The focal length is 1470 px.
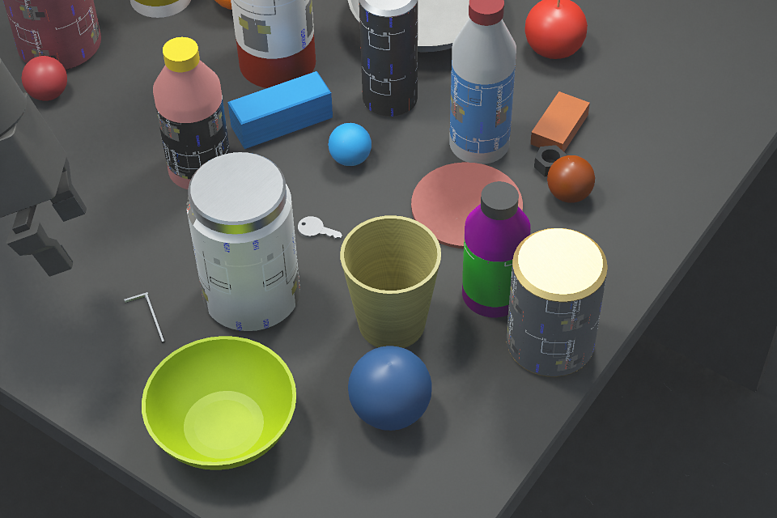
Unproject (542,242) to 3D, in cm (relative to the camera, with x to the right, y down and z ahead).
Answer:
(12.2, -1.3, 115.8)

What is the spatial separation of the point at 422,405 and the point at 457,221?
22.5cm

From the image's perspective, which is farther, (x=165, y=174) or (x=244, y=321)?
(x=165, y=174)

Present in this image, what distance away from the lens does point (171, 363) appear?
3.870 ft

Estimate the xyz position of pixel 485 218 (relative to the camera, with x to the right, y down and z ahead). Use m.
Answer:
(0.078, -0.032, 1.175)

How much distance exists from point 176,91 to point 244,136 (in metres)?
0.117

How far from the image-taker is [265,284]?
119.4 cm

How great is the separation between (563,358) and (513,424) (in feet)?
0.221

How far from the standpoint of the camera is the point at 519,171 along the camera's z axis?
1.355m

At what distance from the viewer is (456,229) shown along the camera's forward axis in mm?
1306

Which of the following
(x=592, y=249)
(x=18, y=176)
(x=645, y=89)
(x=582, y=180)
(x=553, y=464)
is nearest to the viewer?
(x=18, y=176)

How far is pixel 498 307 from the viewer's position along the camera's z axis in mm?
1239

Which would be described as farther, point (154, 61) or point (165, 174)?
point (154, 61)

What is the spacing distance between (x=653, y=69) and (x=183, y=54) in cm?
47.6

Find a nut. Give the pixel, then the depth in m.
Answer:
(547, 154), 1.359 m

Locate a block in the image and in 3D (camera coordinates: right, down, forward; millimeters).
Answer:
(280, 109), at (-100, -139, 1360)

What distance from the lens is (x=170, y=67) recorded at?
1249 mm

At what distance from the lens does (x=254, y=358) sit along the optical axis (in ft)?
3.907

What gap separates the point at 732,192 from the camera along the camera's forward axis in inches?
52.57
